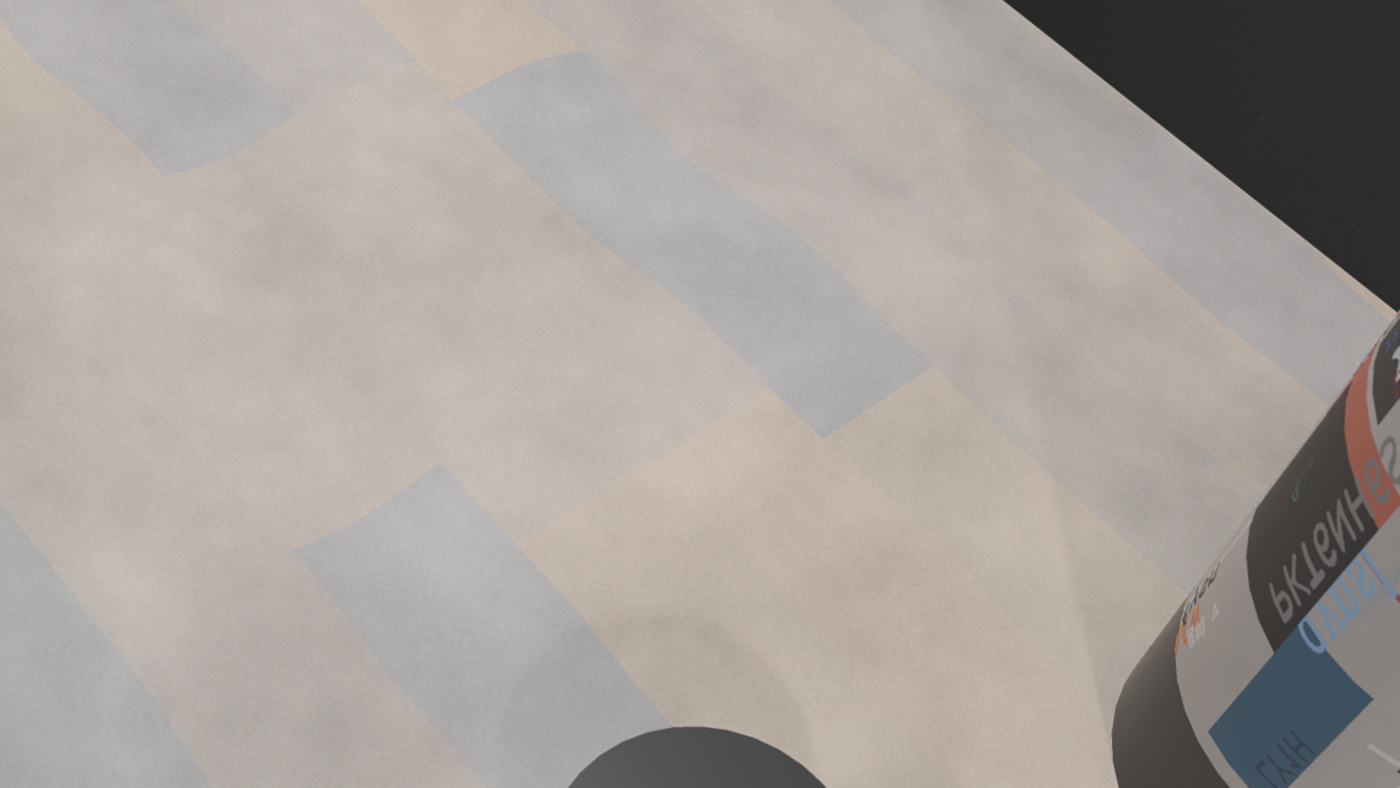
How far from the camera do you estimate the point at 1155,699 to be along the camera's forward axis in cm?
42.9

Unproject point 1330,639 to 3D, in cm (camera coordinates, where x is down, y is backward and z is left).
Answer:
(4.7, -36.3, -12.1)

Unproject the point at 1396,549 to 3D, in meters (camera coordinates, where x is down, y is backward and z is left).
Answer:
(0.028, -0.341, -0.126)

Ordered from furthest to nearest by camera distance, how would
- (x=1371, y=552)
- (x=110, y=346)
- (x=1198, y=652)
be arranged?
1. (x=110, y=346)
2. (x=1198, y=652)
3. (x=1371, y=552)

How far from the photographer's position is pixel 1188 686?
0.412 meters

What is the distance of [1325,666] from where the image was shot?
36.7 centimetres

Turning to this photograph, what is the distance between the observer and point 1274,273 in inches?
22.16

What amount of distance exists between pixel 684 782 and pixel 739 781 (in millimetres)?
12

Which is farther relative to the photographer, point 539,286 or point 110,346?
point 539,286

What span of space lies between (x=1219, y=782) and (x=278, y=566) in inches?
8.49

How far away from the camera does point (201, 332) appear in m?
0.475

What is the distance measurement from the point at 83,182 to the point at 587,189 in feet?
0.441

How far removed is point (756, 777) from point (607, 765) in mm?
32

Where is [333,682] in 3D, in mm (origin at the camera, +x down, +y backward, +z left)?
(64, -423, 82)

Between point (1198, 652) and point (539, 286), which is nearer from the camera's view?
point (1198, 652)

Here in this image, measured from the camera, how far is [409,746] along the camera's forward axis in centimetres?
41.7

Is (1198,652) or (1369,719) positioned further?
(1198,652)

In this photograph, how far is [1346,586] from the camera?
0.356 meters

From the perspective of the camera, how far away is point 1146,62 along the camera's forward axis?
1655 mm

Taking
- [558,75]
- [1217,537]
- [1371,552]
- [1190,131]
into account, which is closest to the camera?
[1371,552]

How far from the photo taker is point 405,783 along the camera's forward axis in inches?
16.20

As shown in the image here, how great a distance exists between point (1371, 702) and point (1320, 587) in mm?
24

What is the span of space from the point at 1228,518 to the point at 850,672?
121 millimetres
